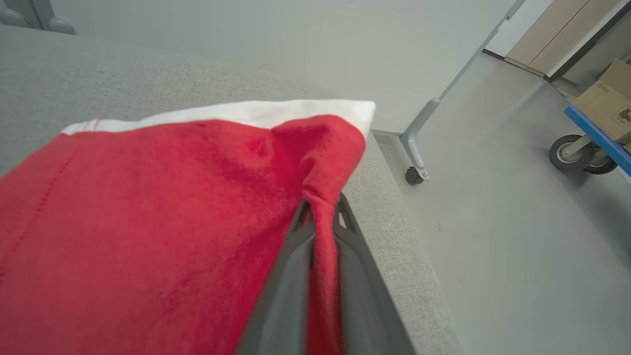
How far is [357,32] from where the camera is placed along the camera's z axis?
560mm

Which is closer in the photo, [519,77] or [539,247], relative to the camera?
[539,247]

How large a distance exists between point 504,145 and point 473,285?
991 mm

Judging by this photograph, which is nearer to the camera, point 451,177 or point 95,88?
point 95,88

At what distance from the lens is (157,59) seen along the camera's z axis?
24.8cm

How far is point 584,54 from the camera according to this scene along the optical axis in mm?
2634

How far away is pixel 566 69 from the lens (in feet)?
9.029

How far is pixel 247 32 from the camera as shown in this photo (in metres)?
0.519

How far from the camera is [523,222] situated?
0.964 meters

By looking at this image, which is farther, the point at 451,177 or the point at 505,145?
the point at 505,145

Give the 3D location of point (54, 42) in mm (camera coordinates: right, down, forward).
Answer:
(-246, -127, 214)

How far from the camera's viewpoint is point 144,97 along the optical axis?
0.679ft

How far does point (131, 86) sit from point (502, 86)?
261.3 centimetres

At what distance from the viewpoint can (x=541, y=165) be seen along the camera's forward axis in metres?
1.337

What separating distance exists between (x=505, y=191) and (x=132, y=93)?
1321mm

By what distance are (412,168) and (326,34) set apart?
21.64 inches

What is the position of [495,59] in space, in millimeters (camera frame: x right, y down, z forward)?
(1936, -1259, 2543)
